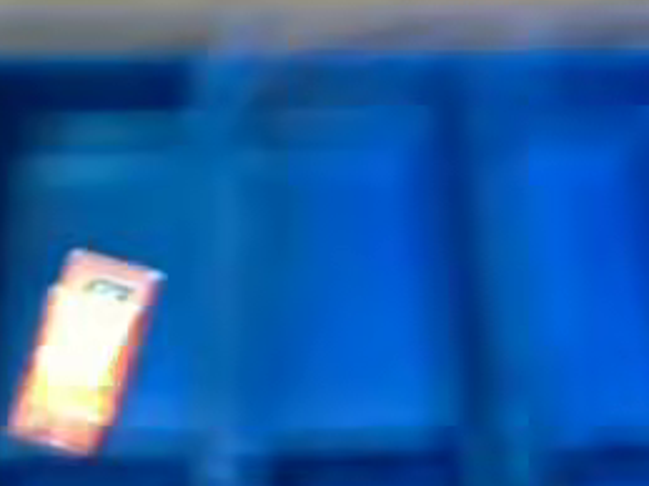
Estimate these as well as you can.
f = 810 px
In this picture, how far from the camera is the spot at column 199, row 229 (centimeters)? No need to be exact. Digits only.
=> 34
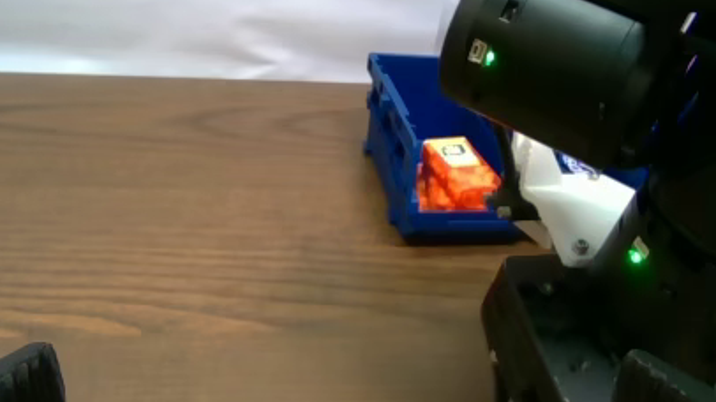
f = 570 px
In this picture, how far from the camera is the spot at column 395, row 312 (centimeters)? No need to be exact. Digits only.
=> 35
